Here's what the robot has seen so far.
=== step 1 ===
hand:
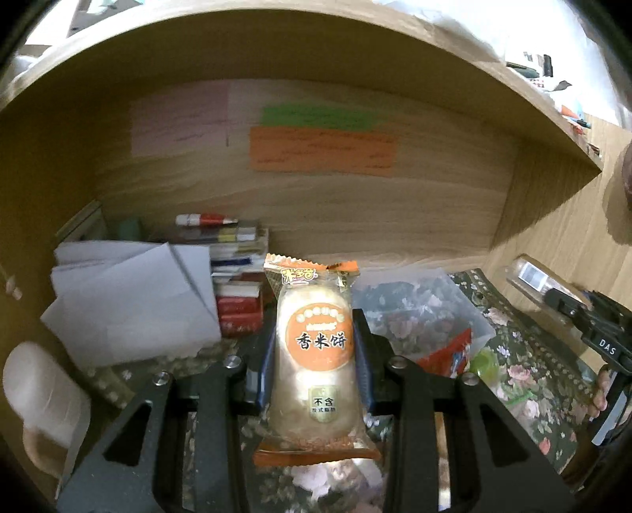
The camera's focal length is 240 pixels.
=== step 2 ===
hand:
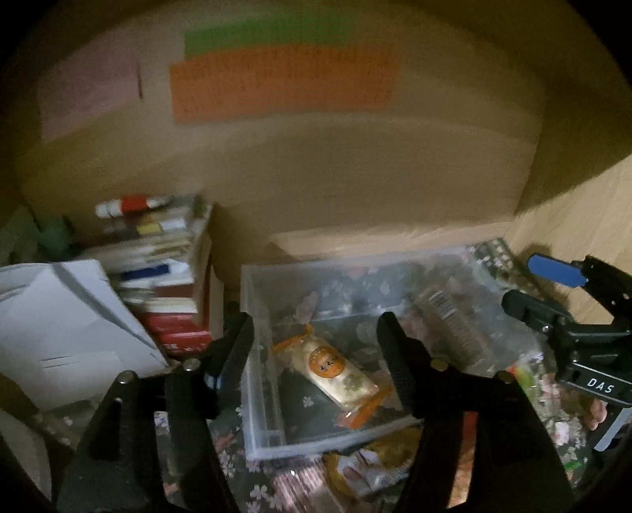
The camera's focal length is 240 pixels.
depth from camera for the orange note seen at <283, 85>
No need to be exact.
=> About 15 cm.
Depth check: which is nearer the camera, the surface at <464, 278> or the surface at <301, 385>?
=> The surface at <301, 385> is nearer the lens.
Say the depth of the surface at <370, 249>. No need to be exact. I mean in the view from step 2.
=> 29 cm or so.
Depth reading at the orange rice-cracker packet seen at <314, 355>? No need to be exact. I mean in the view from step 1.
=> Roughly 9 cm from the viewpoint.
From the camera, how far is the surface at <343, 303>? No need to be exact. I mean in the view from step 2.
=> Close to 28 cm.
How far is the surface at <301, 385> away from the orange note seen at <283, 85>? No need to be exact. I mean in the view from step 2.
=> Close to 26 cm.
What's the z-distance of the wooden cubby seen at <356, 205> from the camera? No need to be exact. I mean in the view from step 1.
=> Maybe 35 cm.
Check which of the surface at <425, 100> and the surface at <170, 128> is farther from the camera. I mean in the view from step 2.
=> The surface at <425, 100> is the farther one.
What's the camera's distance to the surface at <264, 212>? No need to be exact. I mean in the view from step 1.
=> Estimated at 33 cm.
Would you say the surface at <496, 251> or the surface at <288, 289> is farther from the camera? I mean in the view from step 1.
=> That would be the surface at <496, 251>.
